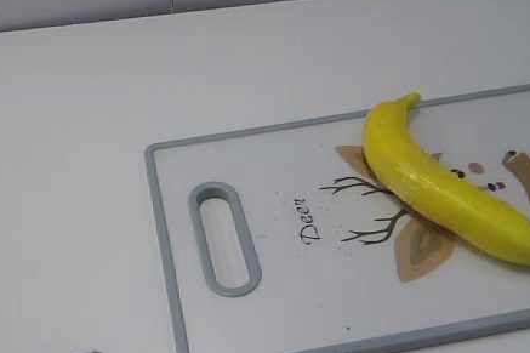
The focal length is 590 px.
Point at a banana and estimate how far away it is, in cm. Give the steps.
Position in the image: (428, 187)
Edges: (374, 109), (509, 261)
Size in pixels = sqrt((509 - 374)^2 + (261 - 109)^2) = 203 px
Actual size: about 15.9 cm
Distance = focal length * actual size / size in pixels = 590 * 15.9 / 203 = 46.2 cm
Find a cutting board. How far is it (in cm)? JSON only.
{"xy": [340, 272], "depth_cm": 42.2}
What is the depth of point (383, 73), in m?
0.572
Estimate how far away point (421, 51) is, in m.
0.591
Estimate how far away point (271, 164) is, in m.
0.494
